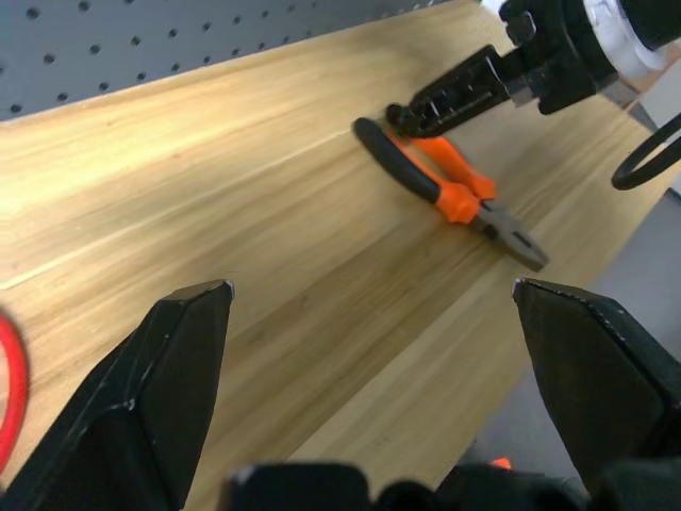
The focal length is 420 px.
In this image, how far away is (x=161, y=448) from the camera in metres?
0.066

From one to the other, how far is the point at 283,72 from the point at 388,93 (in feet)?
0.278

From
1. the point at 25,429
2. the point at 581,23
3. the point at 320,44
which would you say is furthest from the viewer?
the point at 320,44

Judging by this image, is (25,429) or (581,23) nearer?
(25,429)

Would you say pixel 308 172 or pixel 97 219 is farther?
pixel 308 172

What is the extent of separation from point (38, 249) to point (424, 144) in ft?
0.785

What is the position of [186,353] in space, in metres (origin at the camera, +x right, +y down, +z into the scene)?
(-0.028, 0.017, 0.075)

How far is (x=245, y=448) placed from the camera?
178 mm

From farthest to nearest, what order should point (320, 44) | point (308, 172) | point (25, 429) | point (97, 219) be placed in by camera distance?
point (320, 44)
point (308, 172)
point (97, 219)
point (25, 429)

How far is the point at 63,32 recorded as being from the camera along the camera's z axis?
211 millimetres

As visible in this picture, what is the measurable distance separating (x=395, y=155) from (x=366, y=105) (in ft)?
0.230

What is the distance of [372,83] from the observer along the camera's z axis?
337mm

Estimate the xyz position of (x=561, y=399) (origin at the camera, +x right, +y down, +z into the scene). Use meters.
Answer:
(0.044, 0.028, 0.084)

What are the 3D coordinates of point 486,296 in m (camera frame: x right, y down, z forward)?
(0.087, 0.022, 0.250)

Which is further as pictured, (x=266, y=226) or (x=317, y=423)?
(x=266, y=226)

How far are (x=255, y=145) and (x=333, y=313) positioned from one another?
0.408ft

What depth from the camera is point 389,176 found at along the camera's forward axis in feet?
0.925

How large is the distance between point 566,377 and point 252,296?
15.9cm

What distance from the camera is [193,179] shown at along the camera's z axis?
0.243 metres

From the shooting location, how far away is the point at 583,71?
0.195m

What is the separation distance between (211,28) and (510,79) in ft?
0.612

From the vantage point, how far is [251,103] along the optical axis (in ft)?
0.943

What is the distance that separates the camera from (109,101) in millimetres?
252
